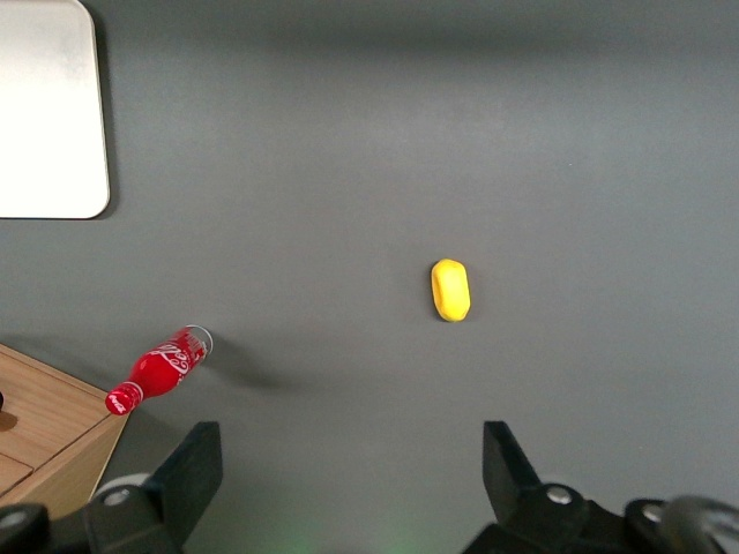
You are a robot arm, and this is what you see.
The spot at (298, 352) has a depth from the camera of 62.0 cm.
Seen from the camera, the spot at (32, 68) lies at a depth of 54.9 cm.
The Euclidean distance from the spot at (501, 179) to the spot at (598, 241) measures 15.9 cm.
The camera is separated from the spot at (598, 241) by 59.7 cm.
The real-world distance between the spot at (486, 336) and the spot at (229, 234) is approximately 37.6 cm.
